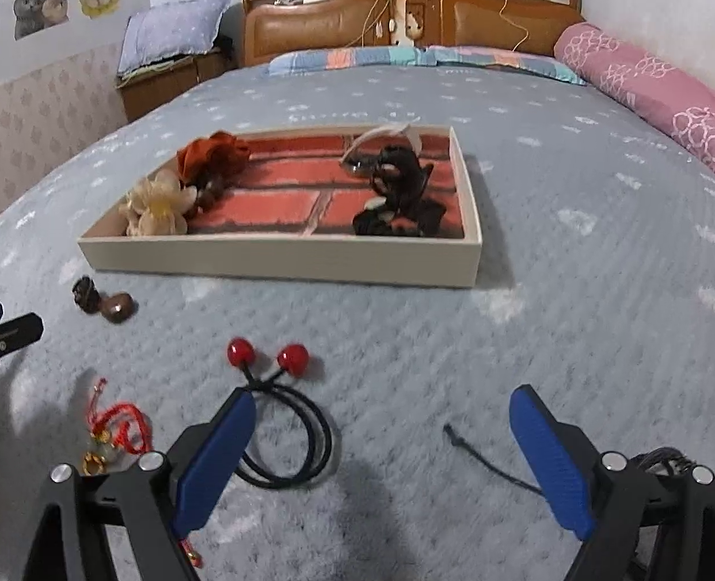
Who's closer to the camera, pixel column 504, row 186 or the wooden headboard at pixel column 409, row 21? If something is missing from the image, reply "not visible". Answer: pixel column 504, row 186
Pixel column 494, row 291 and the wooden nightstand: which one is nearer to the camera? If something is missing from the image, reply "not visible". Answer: pixel column 494, row 291
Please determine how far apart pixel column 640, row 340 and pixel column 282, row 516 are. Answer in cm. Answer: 21.4 cm
